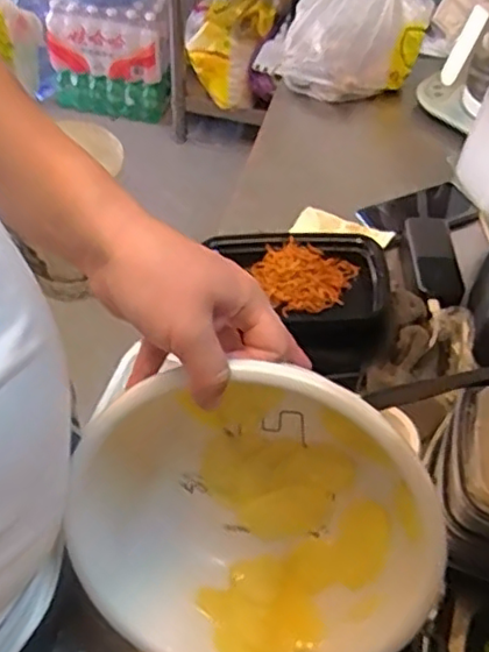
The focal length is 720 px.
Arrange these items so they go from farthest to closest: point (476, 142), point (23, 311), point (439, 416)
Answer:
point (476, 142) → point (439, 416) → point (23, 311)

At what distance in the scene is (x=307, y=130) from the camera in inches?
48.03

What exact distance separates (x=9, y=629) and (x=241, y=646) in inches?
6.63

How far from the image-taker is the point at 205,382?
41.9 cm

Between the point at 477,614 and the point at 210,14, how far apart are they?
217.6 centimetres

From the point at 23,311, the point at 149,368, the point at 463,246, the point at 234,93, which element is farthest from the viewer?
the point at 234,93

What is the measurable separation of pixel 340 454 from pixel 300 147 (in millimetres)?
750

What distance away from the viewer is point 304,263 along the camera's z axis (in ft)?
2.669

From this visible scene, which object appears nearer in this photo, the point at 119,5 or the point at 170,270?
the point at 170,270

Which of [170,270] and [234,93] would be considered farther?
[234,93]

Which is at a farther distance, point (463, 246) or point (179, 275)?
point (463, 246)

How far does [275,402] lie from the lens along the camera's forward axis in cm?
54.5

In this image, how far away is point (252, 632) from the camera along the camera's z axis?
0.557 m

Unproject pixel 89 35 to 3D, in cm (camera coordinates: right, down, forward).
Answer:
(-53.8, -100.6, 241.2)

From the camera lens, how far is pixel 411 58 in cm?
121.1

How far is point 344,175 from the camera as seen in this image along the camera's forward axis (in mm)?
1143

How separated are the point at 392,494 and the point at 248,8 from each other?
221.4 cm

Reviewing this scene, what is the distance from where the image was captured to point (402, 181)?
44.47 inches

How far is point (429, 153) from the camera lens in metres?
1.173

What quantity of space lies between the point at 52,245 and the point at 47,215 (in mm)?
19

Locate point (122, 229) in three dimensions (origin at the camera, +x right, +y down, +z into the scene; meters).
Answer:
(-0.070, -0.055, 0.405)

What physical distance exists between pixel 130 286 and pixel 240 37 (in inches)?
85.50

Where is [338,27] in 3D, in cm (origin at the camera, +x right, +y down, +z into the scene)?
(16.1, -51.3, 120.1)
